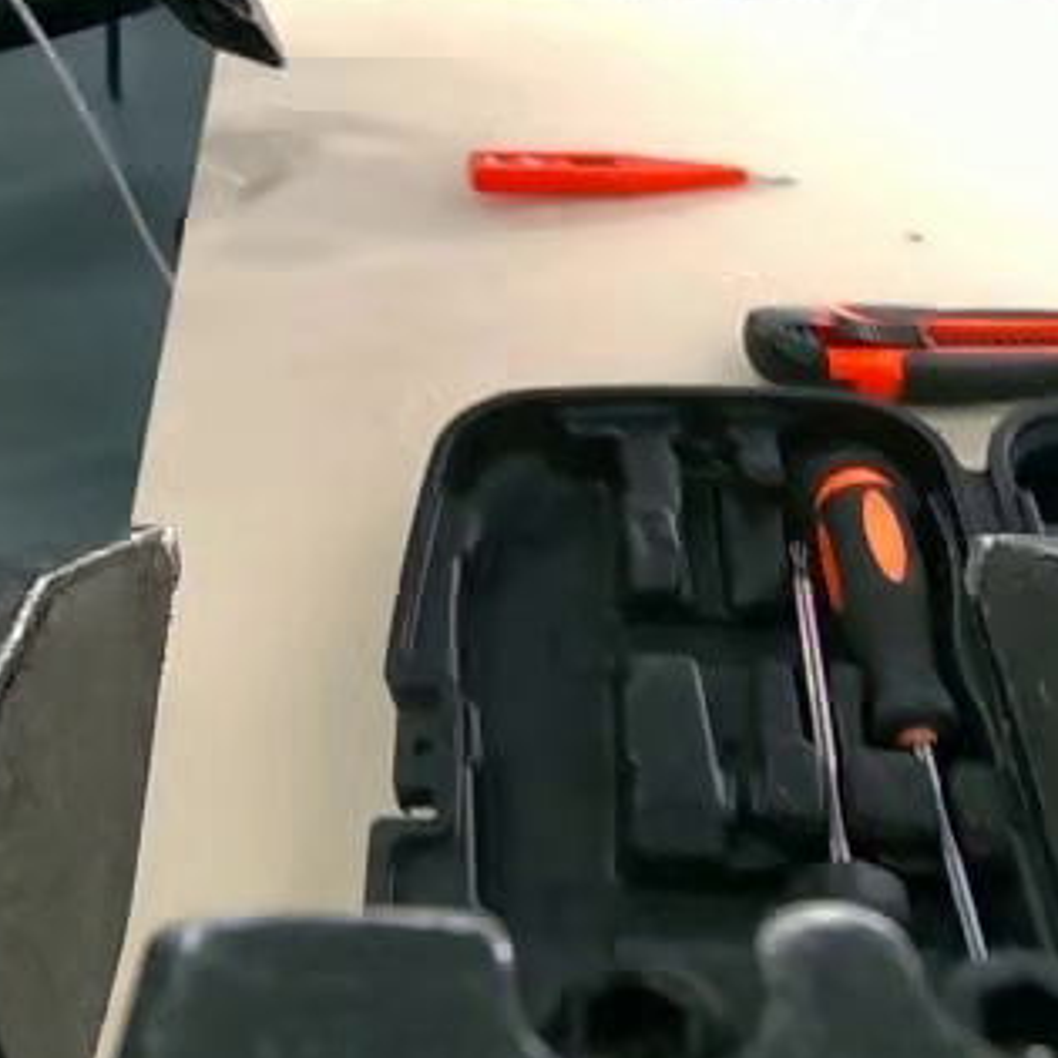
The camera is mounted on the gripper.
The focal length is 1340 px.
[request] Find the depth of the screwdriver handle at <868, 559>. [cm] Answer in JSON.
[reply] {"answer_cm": 32.4}
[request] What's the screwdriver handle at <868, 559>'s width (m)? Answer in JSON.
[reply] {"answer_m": 0.023}
